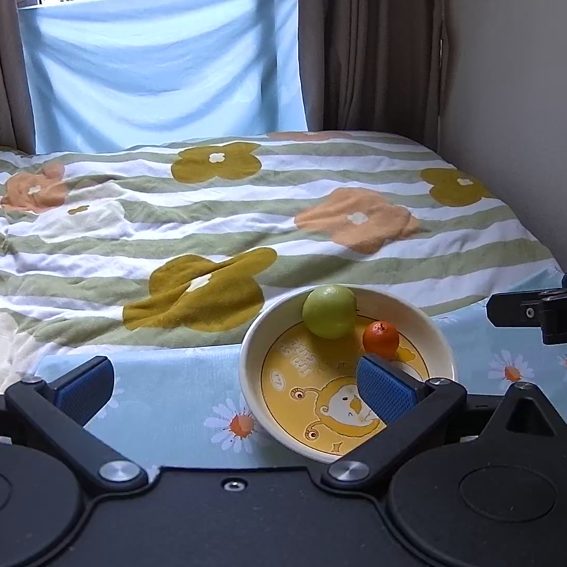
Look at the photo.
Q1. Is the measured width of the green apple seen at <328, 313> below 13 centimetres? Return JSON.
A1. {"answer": true}

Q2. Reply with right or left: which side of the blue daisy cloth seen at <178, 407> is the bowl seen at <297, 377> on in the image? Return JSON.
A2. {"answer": "right"}

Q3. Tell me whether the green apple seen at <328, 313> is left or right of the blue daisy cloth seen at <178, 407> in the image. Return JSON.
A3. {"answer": "right"}

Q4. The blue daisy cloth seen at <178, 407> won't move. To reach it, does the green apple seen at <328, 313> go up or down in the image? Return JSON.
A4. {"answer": "down"}

